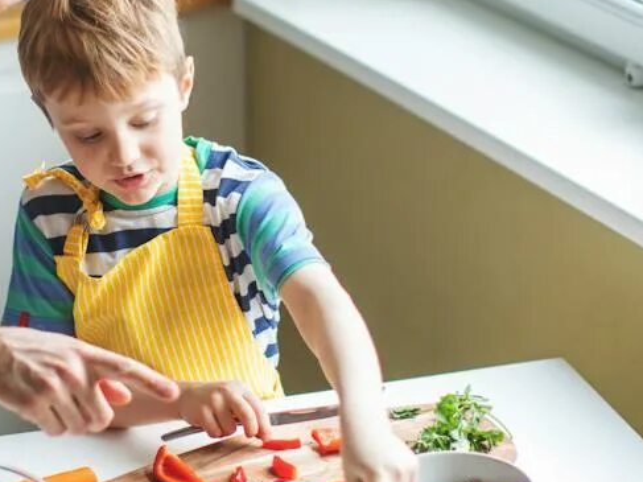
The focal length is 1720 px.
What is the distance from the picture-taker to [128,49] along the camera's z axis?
1.67m

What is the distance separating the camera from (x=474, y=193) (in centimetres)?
223

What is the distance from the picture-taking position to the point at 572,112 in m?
2.11

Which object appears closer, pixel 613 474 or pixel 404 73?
pixel 613 474

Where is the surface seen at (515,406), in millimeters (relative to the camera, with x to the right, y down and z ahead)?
(188, 161, 1721)

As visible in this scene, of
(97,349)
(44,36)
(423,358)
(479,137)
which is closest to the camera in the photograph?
(97,349)

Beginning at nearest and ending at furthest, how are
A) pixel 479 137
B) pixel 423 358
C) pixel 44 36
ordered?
pixel 44 36 → pixel 479 137 → pixel 423 358

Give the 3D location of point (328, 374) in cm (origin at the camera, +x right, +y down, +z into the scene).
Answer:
(1, 12, 163)

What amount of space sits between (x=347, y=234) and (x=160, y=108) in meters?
0.91

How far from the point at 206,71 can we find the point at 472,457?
4.33ft

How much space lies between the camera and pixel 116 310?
1.80m

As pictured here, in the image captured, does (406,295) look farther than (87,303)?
Yes

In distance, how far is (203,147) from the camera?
184 centimetres

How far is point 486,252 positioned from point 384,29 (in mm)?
385

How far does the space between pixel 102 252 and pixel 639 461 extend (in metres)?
0.58

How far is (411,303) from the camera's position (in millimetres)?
2453

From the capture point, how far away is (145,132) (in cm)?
171

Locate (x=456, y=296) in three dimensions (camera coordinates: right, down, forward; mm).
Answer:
(179, 74, 2339)

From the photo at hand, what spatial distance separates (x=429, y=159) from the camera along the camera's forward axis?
7.61ft

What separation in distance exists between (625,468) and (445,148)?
0.74m

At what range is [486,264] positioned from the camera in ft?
7.36

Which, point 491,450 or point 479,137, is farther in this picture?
point 479,137

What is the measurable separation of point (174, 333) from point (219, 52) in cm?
100
